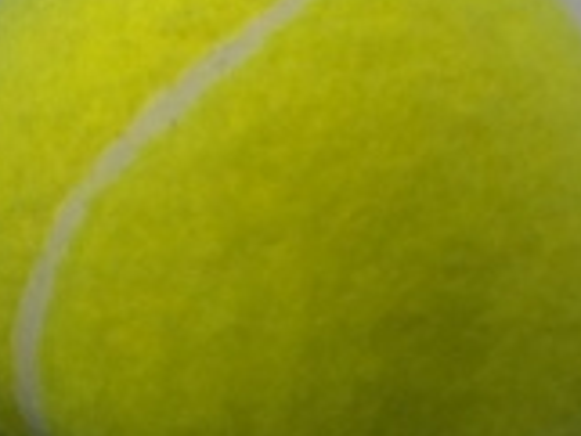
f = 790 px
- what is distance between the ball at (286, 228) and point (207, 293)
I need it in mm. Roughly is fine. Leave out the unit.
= 6
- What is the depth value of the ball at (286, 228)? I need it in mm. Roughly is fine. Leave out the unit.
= 49
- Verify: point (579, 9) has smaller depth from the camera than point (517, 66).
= No
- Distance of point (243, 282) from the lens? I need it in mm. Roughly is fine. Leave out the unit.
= 49
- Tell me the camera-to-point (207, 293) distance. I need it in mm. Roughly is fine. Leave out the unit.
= 48
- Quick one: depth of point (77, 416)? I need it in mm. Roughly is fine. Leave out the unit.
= 50
